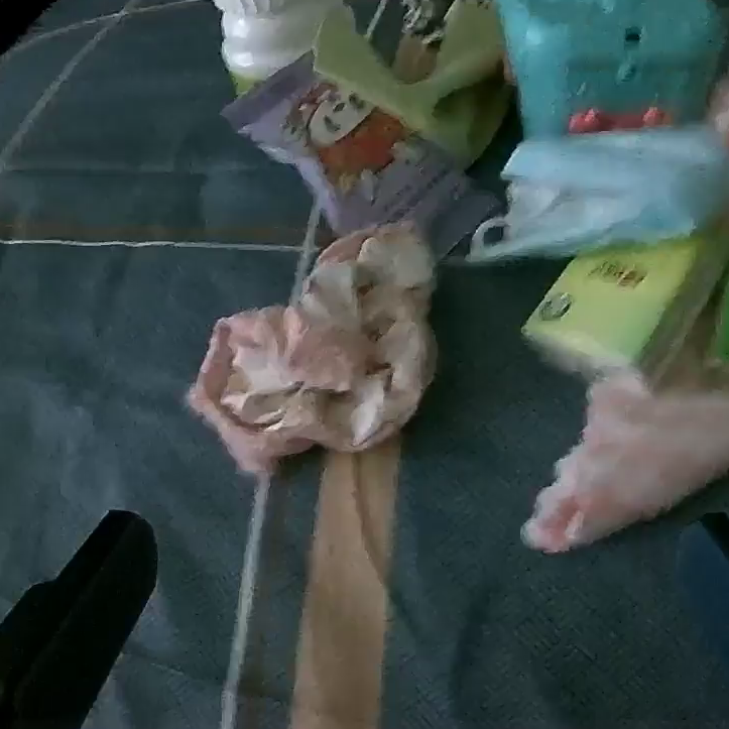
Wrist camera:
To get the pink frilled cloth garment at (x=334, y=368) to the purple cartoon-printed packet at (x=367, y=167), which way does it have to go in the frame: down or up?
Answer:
Up
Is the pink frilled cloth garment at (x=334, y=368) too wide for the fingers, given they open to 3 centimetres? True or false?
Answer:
True
